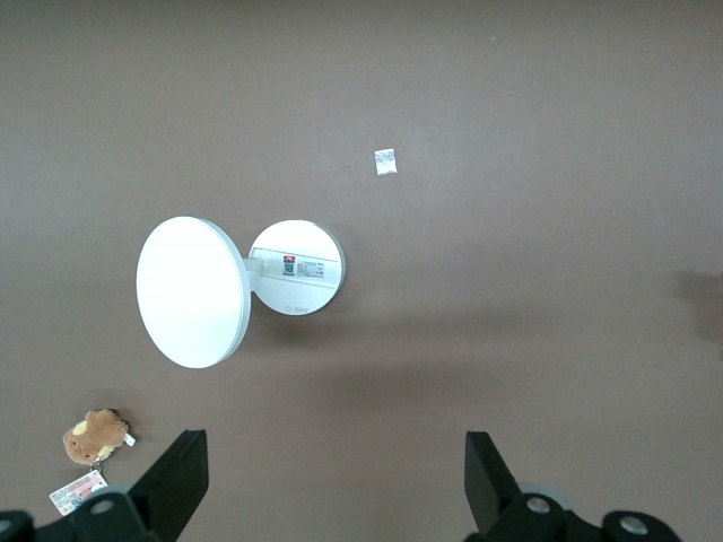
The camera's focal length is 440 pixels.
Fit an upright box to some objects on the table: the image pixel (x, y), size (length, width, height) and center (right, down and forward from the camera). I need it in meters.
- white round lamp: [194, 287], [0.142, 0.113, 0.257], [-0.102, 0.005, 0.441] m

